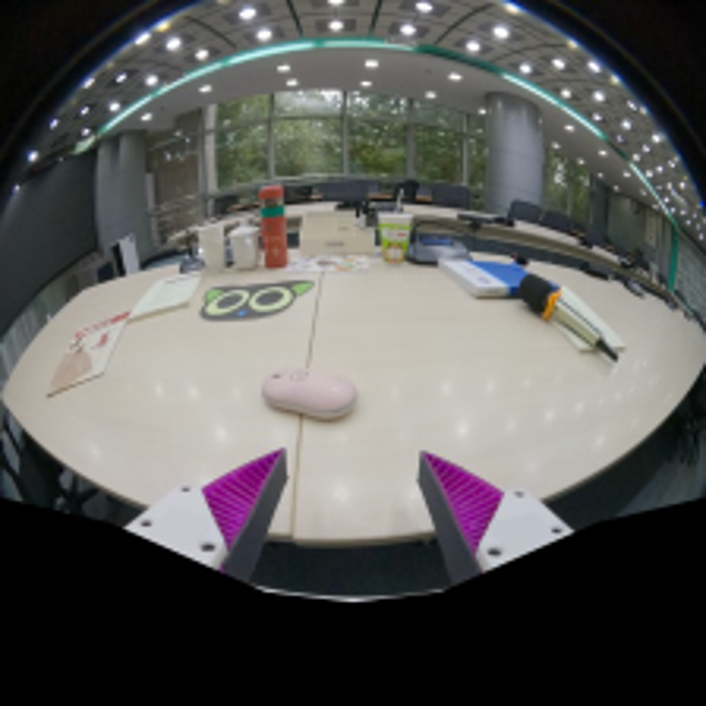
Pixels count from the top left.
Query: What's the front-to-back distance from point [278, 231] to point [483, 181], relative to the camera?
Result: 3.985 m.
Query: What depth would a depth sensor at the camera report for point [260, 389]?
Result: 0.314 m.
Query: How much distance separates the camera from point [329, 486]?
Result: 0.216 m.
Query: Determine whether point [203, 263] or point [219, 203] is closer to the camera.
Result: Point [203, 263].
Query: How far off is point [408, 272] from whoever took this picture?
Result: 0.651 m.
